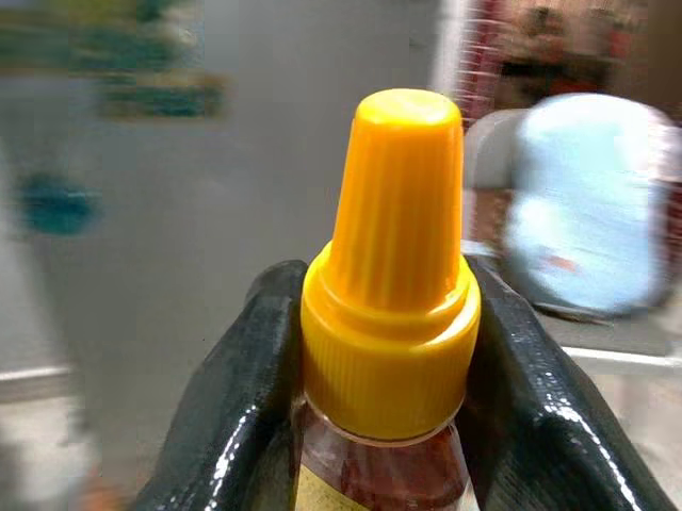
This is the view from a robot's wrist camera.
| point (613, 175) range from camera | 89 cm |
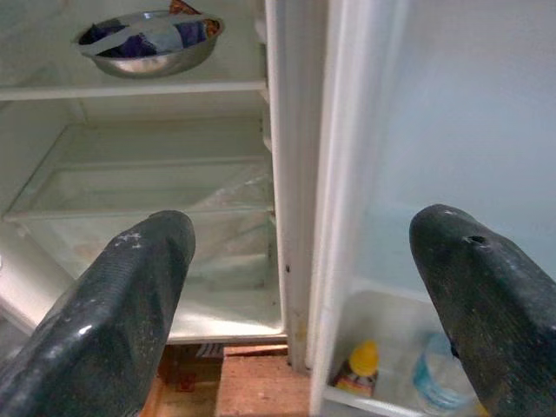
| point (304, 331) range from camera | 48 cm |
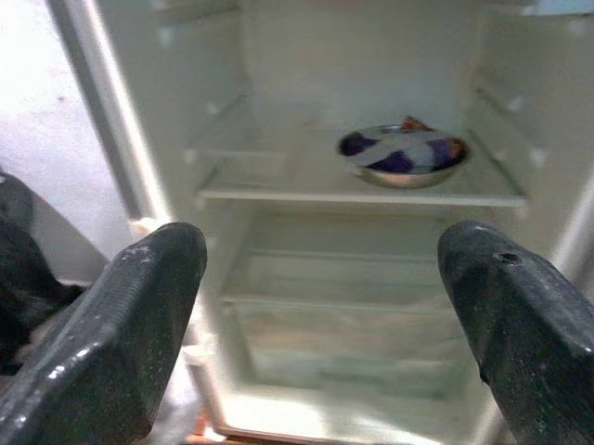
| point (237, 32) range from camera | 56 cm |
